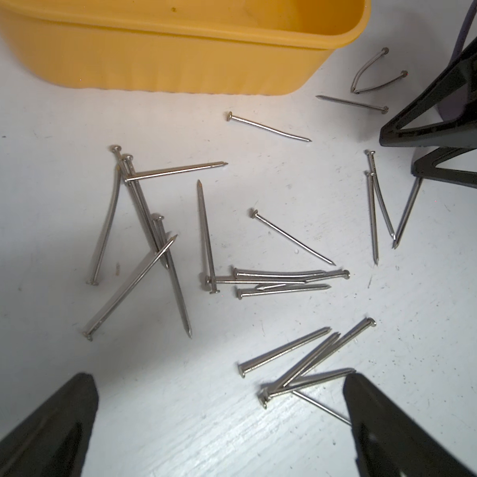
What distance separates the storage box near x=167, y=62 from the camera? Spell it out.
Sixteen centimetres
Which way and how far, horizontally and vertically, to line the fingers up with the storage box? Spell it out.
Three centimetres to the left, ten centimetres up
